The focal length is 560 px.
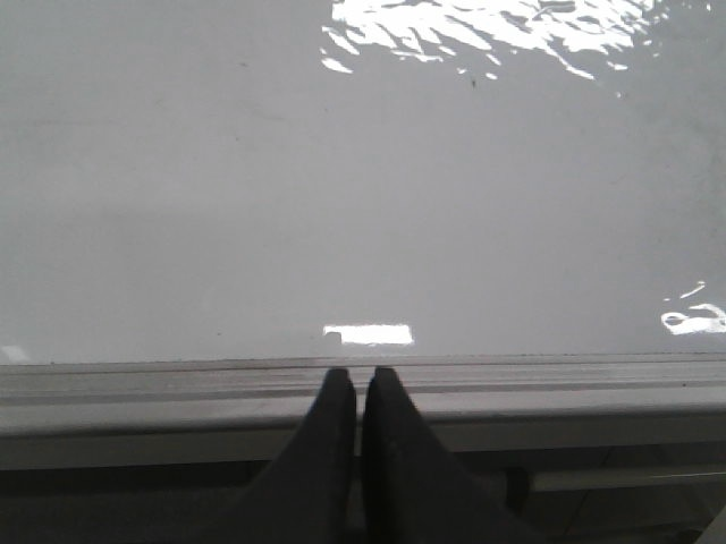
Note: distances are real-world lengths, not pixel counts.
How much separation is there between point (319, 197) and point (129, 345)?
74mm

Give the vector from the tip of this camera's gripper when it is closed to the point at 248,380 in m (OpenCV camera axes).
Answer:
(-0.034, 0.007, 0.054)

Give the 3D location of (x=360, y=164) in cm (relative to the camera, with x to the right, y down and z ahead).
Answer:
(-0.1, -2.8, 18.6)

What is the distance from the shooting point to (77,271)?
0.560 ft

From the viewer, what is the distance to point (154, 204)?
0.576ft

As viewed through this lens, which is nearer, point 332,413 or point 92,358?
point 332,413

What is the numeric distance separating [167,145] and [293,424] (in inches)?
3.74

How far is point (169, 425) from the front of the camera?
0.523ft

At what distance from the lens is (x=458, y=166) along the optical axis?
0.190 metres

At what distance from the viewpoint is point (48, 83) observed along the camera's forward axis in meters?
0.174

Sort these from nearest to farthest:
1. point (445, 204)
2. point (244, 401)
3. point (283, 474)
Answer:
1. point (283, 474)
2. point (244, 401)
3. point (445, 204)

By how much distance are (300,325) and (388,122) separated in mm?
74

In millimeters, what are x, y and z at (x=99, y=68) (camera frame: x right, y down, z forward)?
(-83, -57, 177)

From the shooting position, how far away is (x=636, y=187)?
198 millimetres

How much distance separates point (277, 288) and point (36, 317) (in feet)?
0.232

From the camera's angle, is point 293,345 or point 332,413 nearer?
point 332,413

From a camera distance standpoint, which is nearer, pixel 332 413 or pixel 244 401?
pixel 332 413

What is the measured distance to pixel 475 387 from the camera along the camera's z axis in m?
0.181

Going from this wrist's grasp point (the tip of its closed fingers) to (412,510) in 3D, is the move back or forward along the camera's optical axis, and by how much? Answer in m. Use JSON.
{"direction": "back", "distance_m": 0.049}

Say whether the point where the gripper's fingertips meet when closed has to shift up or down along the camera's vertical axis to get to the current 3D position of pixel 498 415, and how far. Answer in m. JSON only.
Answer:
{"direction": "down", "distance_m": 0.020}

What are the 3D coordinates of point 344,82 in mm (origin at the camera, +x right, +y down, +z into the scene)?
(-7, -56, 188)

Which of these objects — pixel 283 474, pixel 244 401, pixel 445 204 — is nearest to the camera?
pixel 283 474

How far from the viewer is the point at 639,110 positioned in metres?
0.201

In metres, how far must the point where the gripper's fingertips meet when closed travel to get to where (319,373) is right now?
0.061

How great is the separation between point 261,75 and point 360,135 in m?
0.038

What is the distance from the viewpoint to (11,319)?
0.167 meters
